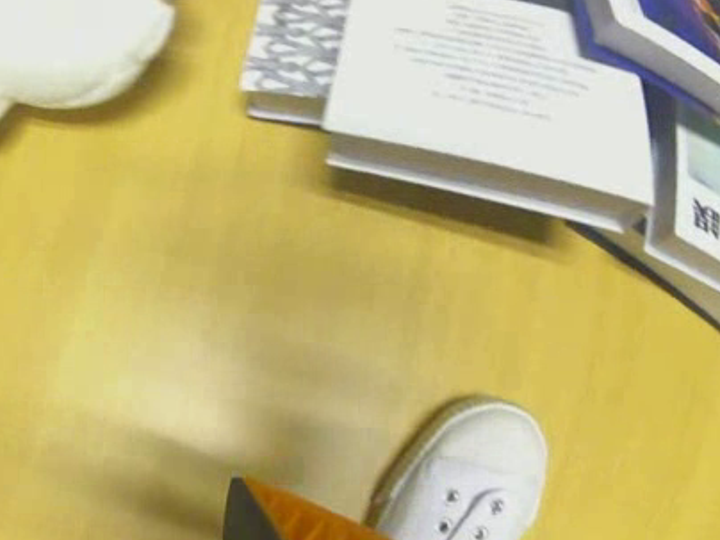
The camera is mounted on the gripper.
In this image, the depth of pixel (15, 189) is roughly 0.332 meters.
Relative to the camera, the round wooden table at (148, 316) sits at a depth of 0.321 meters.
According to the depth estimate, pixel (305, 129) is 0.372 meters from the camera.
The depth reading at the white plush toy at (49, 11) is 0.267 meters.
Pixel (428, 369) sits 0.336 meters from the camera.
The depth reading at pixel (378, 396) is 0.328 meters.
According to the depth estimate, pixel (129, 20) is 0.285 meters from the camera.
